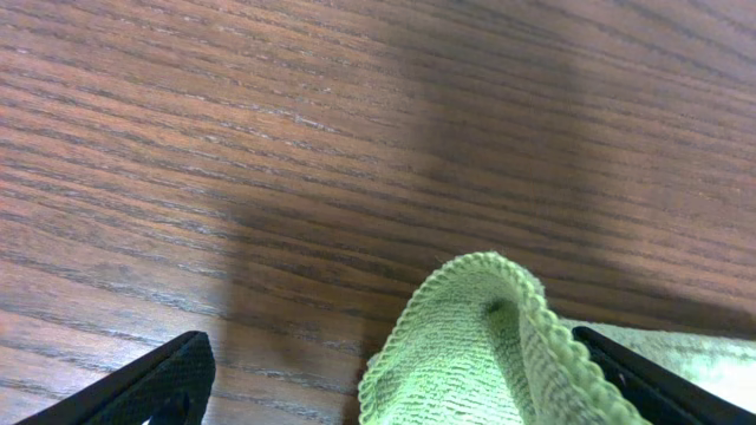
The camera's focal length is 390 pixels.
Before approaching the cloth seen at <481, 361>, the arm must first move 3.3 cm right and 2.6 cm down.
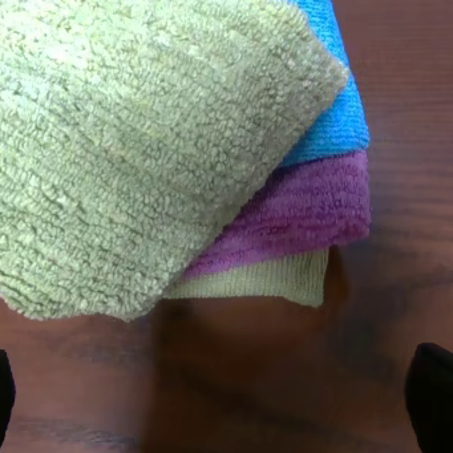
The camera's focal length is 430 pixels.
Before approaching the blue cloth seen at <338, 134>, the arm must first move 4.6 cm right and 3.3 cm up.
